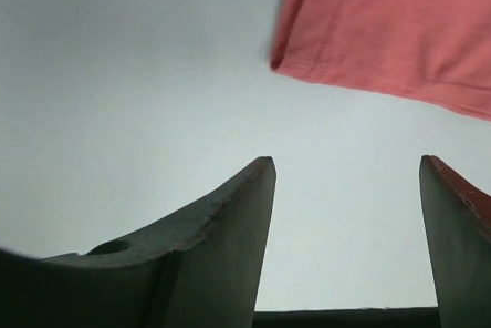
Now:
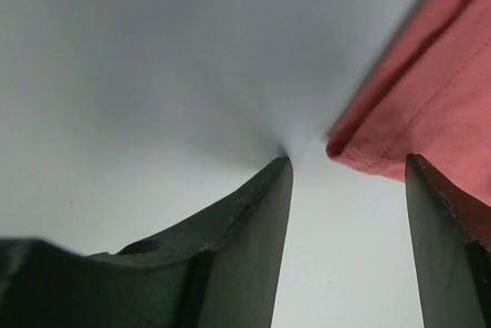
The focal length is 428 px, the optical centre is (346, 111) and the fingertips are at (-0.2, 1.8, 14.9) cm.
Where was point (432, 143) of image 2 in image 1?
[356, 44]
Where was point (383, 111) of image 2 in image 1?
[304, 21]
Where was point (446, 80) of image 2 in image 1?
out of view
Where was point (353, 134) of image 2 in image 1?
[286, 46]
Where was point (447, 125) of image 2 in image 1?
[362, 26]
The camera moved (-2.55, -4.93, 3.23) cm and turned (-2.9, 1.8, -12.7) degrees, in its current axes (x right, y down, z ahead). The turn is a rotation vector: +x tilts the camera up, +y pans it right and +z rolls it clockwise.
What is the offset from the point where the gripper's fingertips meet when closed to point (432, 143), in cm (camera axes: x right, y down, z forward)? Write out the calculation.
In image 1: (356, 44)
Lens distortion: small
Without the rotation = (356, 44) rotated by (2.9, -1.8, 12.7) degrees = (360, 24)
Parallax in y = 24 - 143 = -119 px
Pixels from centre = 24 - 111 = -87 px
Depth = (focal length · move down - pixels from centre · move ahead) / parallax = (428 · (-4.93) - (-87) · 3.23) / (-119) = (-2110.04 - (-281.01)) / (-119) = -1829.03 / (-119) = 15.4 cm
Right of the camera = (x - centre x) · depth / focal length = (432 - 346) · 15.4 / 428 = 3.1 cm
Down from the camera = (y - centre y) · depth / focal length = (143 - 111) · 15.4 / 428 = 1.2 cm
From the fingertips = (right, down, depth) - fingertips = (3.1, 1.2, 15.4) - (-0.2, 1.8, 14.9) = (3.3, -0.6, 0.5) cm
Would closing now pinch that exact spot? maybe
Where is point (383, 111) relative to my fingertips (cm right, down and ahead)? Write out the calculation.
In image 1: (304, 21)
Lens distortion: small
Without the rotation = (304, 21) rotated by (2.9, -1.8, 12.7) degrees = (313, -11)
Parallax in y = -11 - 111 = -122 px
Pixels from centre = -11 - 111 = -122 px
Depth = (focal length · move down - pixels from centre · move ahead) / parallax = (428 · (-4.93) - (-122) · 3.23) / (-122) = (-2110.04 - (-394.06)) / (-122) = -1715.98 / (-122) = 14.1 cm
Right of the camera = (x - centre x) · depth / focal length = (383 - 346) · 14.1 / 428 = 1.2 cm
Down from the camera = (y - centre y) · depth / focal length = (111 - 111) · 14.1 / 428 = 0.0 cm
From the fingertips = (right, down, depth) - fingertips = (1.2, 0.0, 14.1) - (-0.2, 1.8, 14.9) = (1.4, -1.8, -0.8) cm
Would closing now pinch that exact spot? maybe
